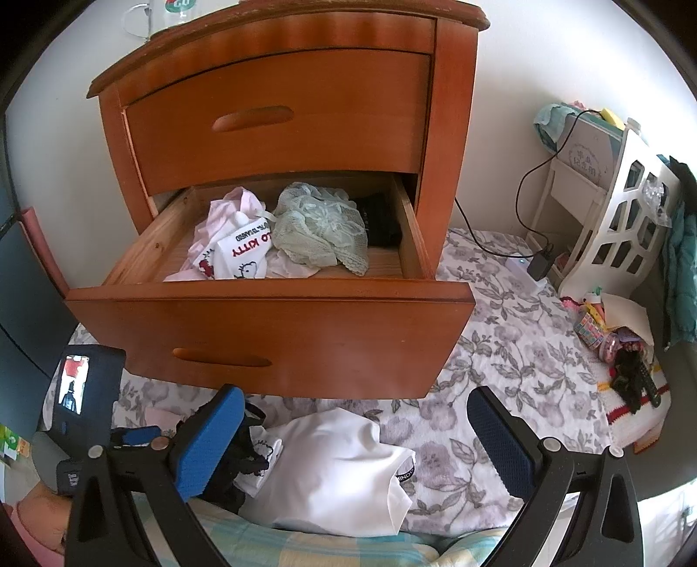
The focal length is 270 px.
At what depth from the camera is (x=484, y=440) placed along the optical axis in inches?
3.49

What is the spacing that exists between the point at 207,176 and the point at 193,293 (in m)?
0.212

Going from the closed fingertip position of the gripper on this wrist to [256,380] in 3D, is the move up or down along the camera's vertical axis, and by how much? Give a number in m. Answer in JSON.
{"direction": "down", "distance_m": 0.032}

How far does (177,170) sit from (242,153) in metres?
0.100

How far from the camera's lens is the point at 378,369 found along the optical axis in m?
0.209

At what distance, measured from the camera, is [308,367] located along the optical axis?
0.209 m

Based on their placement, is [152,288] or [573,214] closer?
[152,288]

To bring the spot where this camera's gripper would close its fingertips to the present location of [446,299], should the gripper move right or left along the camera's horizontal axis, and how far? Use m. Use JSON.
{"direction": "right", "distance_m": 0.054}

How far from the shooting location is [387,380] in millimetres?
224

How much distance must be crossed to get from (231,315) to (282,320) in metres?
0.035

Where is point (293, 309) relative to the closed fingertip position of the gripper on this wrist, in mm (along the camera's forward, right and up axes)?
(28, -36, 35)

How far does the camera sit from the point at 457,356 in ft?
1.392

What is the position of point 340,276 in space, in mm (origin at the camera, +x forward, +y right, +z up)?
(301, -14, 35)

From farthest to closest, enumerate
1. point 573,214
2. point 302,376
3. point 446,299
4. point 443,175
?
1. point 573,214
2. point 443,175
3. point 302,376
4. point 446,299

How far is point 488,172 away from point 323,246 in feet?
1.825

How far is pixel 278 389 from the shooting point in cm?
24.4

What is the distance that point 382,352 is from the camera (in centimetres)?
19.1

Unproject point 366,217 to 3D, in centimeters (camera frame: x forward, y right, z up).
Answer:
(35.1, 1.8, 12.2)

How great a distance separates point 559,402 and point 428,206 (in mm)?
403

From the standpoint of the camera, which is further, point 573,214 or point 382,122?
point 573,214

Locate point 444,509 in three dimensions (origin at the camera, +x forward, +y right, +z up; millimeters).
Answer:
(261, 120, -264)

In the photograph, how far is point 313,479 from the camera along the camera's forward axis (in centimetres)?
23.3

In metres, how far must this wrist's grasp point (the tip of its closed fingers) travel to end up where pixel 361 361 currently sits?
0.071

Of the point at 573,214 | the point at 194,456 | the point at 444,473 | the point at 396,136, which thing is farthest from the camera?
the point at 573,214

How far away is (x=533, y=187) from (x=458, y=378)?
60.3 centimetres

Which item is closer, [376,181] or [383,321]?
[383,321]

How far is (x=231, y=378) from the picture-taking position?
0.766ft
